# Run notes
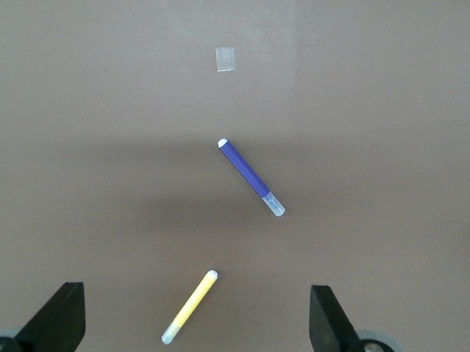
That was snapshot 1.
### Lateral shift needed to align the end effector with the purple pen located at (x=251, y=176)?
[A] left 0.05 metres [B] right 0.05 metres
B

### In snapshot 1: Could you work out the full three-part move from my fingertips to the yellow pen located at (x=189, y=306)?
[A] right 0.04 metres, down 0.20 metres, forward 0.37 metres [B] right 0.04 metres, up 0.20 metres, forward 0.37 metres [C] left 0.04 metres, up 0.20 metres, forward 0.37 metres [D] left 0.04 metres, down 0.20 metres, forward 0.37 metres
D

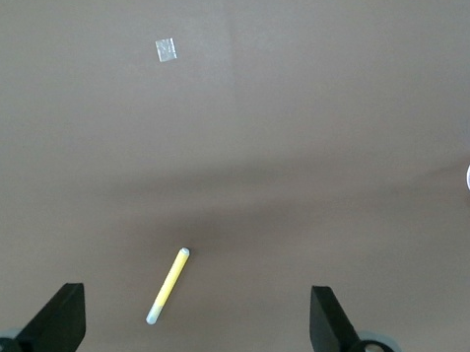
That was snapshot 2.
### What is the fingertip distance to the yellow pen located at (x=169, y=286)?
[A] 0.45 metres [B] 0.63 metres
A

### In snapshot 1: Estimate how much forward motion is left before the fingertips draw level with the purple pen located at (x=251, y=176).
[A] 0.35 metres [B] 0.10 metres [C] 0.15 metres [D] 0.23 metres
A

